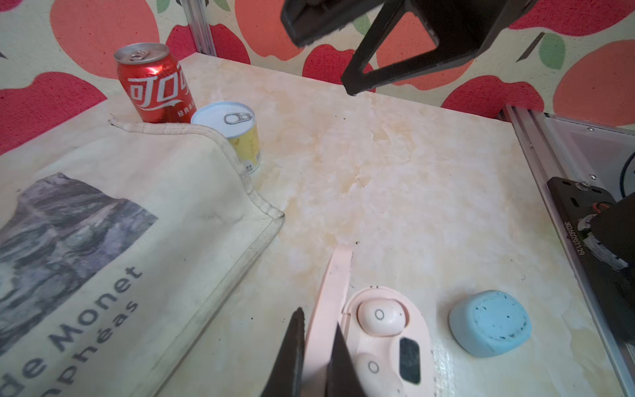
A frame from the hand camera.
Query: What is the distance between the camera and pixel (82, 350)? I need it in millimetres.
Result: about 127 mm
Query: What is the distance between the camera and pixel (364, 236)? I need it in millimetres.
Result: about 250 mm
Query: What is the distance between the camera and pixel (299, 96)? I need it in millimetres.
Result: about 439 mm
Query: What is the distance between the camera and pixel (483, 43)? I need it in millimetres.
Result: about 107 mm
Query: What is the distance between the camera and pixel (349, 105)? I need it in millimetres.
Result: about 429 mm
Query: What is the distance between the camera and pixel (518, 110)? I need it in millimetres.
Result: about 450 mm
